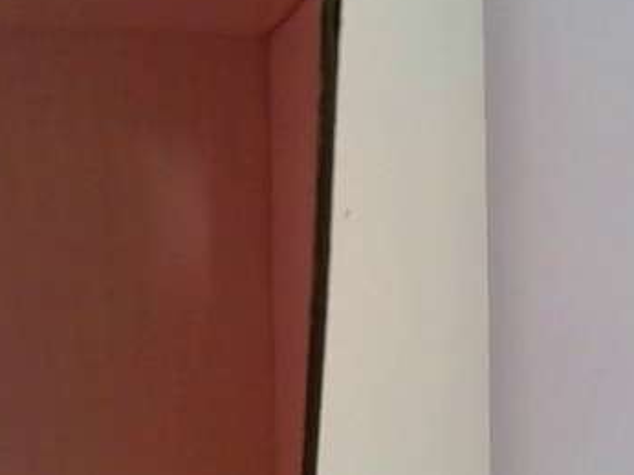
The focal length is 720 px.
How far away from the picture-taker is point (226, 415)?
3.87 inches

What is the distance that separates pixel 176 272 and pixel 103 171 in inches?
0.62

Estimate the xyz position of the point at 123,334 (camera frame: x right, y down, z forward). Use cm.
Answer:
(-2.6, 1.3, 9.4)

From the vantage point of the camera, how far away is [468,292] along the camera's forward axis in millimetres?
417

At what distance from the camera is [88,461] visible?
0.098 meters

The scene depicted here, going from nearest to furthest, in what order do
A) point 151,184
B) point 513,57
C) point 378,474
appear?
1. point 151,184
2. point 378,474
3. point 513,57

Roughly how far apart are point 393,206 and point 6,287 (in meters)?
0.252

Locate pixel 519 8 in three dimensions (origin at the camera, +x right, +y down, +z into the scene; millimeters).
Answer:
(120, -136, 445)

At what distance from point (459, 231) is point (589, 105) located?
0.113 metres

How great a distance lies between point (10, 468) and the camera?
3.77 inches

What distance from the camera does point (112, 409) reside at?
96 millimetres

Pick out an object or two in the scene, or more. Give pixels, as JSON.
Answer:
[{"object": "raised wall", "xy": [290, 277]}]

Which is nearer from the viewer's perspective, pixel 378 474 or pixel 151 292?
pixel 151 292

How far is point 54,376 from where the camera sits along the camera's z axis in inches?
3.68

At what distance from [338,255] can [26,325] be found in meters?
0.203

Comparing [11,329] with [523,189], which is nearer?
[11,329]

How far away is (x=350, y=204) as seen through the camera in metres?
0.297

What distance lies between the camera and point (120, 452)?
9.8 cm
